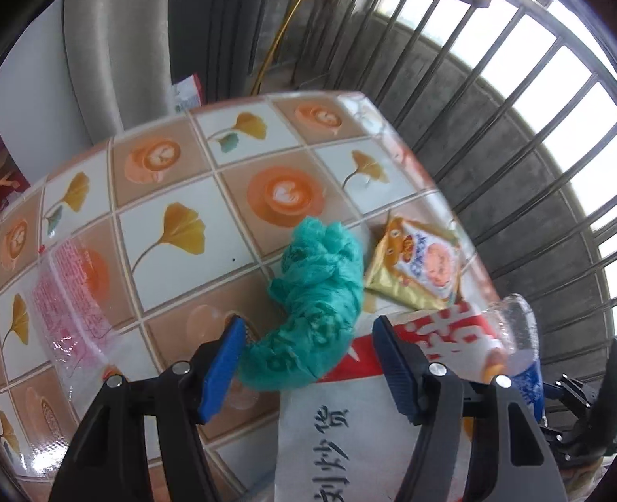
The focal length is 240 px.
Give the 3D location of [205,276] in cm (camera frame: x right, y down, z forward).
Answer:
(-6.9, 1.7, 15.2)

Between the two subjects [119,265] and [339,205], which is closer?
[119,265]

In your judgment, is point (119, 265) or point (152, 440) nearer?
point (152, 440)

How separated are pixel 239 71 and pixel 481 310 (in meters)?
0.862

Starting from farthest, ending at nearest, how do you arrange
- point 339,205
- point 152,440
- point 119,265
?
point 339,205
point 119,265
point 152,440

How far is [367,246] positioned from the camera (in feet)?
0.652

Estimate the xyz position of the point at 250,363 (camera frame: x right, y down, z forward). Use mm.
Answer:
(-29, 56, 110)

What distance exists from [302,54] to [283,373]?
1.659 meters

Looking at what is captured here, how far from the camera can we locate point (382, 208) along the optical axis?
0.732 feet

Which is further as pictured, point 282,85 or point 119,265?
point 282,85

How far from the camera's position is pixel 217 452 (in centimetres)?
10.5

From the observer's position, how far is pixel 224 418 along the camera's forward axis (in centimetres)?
11.7

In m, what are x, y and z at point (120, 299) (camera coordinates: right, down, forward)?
(-0.129, 0.032, 0.127)

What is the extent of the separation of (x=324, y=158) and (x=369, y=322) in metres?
0.160

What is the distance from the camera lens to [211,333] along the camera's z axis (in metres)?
0.138

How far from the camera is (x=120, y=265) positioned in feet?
0.446

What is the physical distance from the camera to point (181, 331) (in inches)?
5.22

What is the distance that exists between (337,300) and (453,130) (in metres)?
0.957

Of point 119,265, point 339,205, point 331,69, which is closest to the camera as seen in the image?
point 119,265

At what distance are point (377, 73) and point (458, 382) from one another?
4.020 ft

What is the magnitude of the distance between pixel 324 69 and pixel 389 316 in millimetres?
1440

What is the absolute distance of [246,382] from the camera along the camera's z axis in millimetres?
111

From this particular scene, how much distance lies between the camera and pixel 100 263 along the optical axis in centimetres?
13.1
